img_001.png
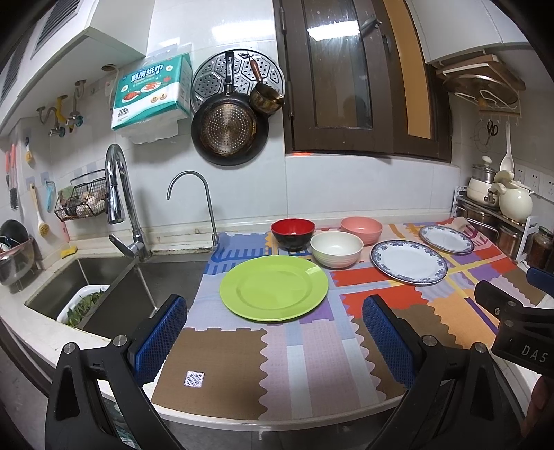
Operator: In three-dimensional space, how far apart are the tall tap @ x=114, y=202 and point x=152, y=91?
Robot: 0.304 m
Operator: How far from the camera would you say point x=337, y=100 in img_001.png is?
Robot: 0.560 m
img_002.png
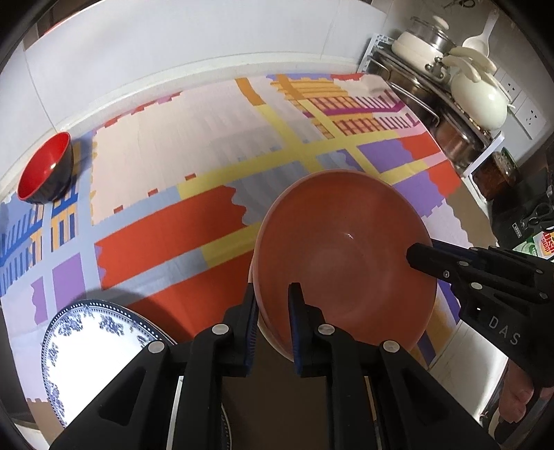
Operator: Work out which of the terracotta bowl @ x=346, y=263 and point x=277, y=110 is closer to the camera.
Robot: The terracotta bowl @ x=346, y=263
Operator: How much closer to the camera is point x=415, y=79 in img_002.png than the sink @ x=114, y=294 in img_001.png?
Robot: 0.144 m
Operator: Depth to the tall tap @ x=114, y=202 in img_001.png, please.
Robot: 0.346 m
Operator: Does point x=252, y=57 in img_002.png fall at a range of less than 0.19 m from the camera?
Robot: No
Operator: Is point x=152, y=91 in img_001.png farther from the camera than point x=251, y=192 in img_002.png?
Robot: Yes
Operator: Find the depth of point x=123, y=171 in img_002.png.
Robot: 0.216 m
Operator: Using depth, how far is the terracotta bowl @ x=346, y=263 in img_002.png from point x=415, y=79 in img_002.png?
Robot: 0.480 m
